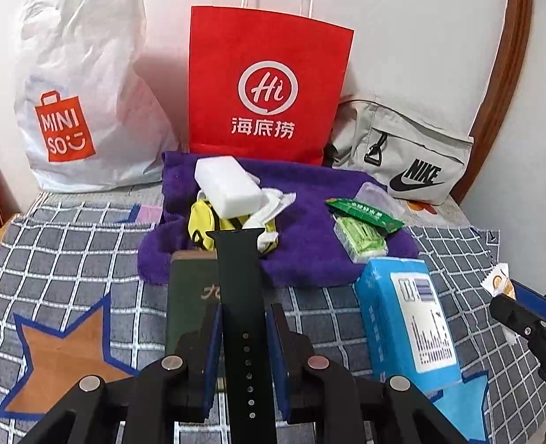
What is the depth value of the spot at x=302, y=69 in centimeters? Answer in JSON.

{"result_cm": 34.2}

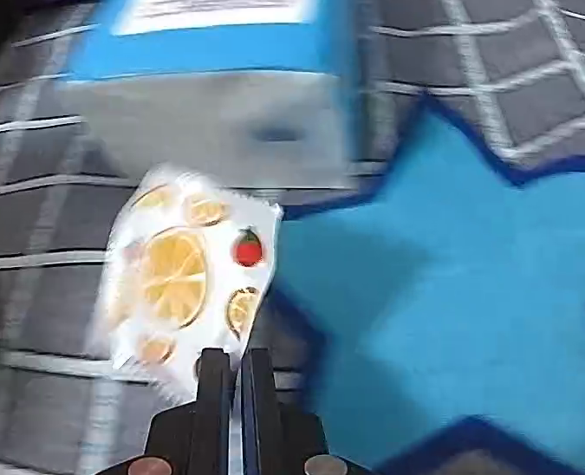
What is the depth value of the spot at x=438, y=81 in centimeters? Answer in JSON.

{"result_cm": 20.7}

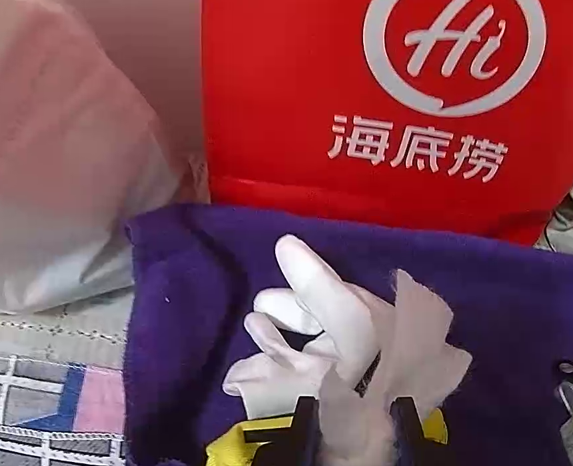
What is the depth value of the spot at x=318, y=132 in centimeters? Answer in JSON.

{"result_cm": 20.4}

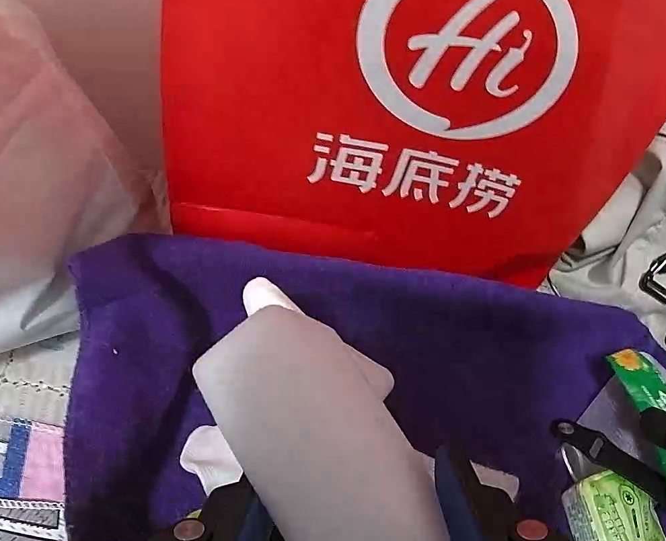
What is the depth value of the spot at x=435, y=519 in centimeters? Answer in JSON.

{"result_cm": 9.0}

